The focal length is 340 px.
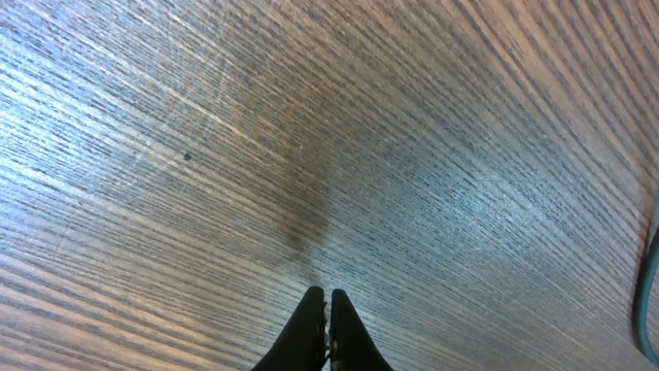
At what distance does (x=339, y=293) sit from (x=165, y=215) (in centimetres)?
5.2

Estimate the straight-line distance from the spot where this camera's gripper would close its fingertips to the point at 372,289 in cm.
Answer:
2.8

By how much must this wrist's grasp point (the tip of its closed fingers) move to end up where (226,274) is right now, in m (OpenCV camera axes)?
(-0.032, -0.006, 0.009)

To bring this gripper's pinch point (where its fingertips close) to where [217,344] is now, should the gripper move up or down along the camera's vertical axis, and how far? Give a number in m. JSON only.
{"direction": "down", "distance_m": 0.023}

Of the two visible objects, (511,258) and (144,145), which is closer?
(144,145)

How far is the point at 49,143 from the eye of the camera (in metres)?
0.079

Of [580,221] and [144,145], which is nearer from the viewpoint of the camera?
[144,145]

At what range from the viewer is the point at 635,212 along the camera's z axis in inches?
4.82

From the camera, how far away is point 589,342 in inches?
6.24

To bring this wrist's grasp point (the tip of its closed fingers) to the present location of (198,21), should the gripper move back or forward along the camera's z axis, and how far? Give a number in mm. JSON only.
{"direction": "back", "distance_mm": 23}

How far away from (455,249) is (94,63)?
0.379 feet

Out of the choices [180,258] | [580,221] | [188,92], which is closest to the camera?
[188,92]

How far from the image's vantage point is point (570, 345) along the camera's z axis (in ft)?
0.514

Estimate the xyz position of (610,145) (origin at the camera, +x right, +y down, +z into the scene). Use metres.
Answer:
(0.090, -0.013, 0.106)

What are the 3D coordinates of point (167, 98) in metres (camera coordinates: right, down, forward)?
(-0.038, -0.021, 0.078)

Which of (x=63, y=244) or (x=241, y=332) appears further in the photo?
(x=241, y=332)

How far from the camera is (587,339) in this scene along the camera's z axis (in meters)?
0.157

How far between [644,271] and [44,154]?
0.702 ft

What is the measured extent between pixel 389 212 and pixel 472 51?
5.0cm

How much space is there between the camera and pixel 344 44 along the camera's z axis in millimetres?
79

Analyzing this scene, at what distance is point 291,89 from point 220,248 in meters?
0.052

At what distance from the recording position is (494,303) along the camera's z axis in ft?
0.436

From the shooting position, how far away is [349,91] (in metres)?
0.085

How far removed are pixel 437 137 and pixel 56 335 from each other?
13.3 centimetres

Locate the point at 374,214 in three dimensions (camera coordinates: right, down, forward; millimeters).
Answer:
(14, 9, 103)

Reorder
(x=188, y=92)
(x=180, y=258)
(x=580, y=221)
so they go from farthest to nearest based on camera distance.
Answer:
(x=580, y=221), (x=180, y=258), (x=188, y=92)

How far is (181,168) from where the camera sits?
0.087 meters
